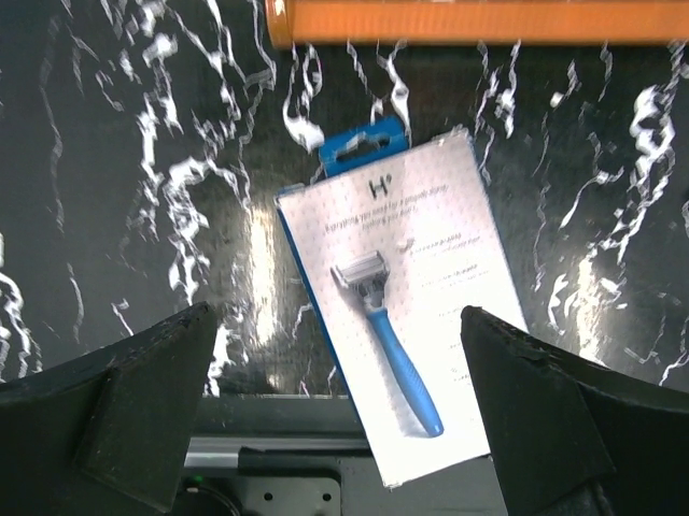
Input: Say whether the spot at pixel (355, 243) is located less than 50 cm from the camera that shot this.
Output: yep
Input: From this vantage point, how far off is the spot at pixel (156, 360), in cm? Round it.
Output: About 10 cm.
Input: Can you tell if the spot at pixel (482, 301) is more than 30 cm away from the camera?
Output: nope
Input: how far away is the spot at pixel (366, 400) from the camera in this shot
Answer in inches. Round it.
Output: It's about 10 in away.
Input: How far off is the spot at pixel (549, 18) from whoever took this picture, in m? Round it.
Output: I'd estimate 0.23 m.
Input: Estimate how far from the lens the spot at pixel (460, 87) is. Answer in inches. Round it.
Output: About 10 in from the camera.
